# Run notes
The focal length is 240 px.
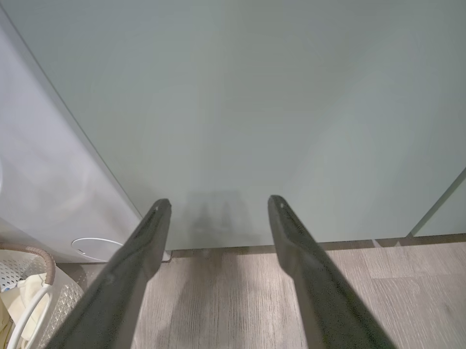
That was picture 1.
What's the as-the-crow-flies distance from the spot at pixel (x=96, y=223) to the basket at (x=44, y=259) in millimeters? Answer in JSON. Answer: {"result_mm": 117}
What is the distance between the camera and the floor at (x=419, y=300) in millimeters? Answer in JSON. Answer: {"result_mm": 424}
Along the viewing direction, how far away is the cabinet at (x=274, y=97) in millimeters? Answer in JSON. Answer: {"result_mm": 204}
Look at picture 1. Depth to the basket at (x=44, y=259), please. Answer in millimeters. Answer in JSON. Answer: {"result_mm": 363}
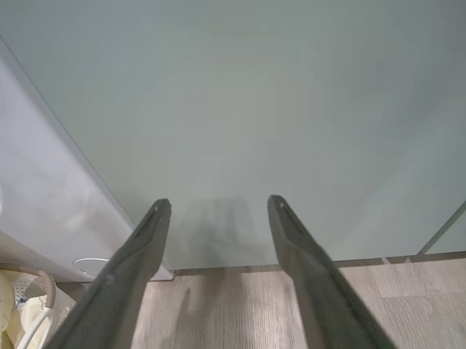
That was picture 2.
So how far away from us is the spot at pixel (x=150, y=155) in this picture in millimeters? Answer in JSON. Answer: {"result_mm": 218}
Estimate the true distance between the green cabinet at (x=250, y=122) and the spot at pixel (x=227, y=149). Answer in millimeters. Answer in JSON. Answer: {"result_mm": 35}
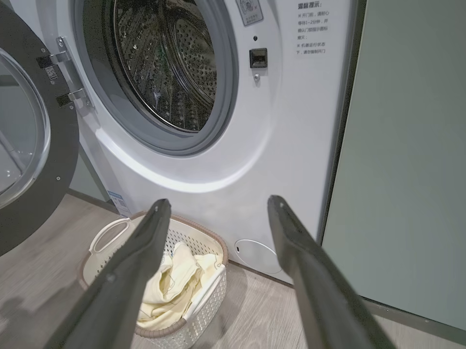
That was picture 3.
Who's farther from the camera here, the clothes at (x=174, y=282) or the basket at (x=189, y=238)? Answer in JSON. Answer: {"result": "basket"}
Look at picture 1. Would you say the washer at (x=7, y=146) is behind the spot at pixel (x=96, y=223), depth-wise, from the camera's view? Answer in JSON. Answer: {"result": false}
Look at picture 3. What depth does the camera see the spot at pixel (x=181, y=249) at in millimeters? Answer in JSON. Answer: {"result_mm": 518}
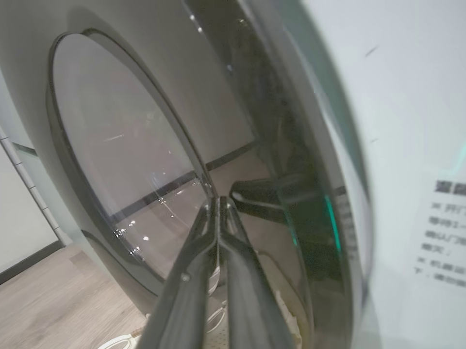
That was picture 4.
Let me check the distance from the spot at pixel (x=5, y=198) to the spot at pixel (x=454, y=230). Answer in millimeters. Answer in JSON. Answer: {"result_mm": 1383}
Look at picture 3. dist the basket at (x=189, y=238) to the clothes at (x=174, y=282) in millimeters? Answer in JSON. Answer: {"result_mm": 148}
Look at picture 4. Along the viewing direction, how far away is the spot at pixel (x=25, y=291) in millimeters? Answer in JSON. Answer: {"result_mm": 789}
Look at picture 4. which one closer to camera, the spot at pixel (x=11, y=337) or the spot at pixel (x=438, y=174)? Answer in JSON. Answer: {"result": "spot at pixel (x=438, y=174)"}
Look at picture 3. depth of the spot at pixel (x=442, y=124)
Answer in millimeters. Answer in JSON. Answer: {"result_mm": 235}
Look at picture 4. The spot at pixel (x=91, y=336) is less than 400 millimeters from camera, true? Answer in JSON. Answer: {"result": false}
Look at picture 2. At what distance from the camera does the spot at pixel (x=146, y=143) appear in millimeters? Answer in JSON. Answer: {"result_mm": 208}
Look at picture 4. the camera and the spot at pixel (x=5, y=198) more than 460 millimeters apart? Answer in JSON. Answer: {"result": true}
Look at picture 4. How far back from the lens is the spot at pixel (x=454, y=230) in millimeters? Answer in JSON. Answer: {"result_mm": 80}
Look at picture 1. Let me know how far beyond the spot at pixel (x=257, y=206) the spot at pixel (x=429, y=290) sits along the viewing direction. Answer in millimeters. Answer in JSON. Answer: {"result_mm": 105}
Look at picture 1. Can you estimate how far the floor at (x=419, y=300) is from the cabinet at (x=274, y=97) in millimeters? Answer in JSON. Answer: {"result_mm": 470}
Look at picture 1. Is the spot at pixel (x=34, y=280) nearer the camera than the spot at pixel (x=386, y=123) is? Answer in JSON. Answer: {"result": false}
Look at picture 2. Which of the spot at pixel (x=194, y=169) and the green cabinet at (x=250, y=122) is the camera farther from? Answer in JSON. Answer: {"result": "spot at pixel (x=194, y=169)"}
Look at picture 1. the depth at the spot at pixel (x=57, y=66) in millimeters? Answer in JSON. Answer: {"result_mm": 174}
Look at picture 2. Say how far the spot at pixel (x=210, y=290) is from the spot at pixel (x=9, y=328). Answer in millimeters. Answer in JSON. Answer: {"result_mm": 322}
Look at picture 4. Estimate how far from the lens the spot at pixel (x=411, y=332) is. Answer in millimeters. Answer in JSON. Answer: {"result_mm": 107}
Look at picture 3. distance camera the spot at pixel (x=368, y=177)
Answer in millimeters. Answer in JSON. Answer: {"result_mm": 301}
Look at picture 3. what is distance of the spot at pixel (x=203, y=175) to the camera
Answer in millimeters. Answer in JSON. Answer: {"result_mm": 467}
